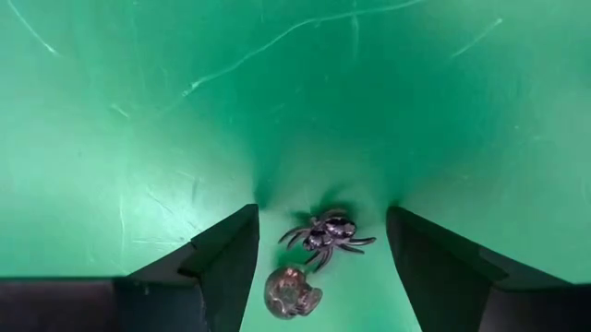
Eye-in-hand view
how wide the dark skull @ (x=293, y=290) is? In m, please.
0.020 m
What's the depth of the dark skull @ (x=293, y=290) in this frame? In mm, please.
108 mm
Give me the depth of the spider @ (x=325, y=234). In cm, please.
10.5 cm
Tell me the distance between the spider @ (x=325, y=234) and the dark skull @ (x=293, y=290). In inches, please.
1.0 in
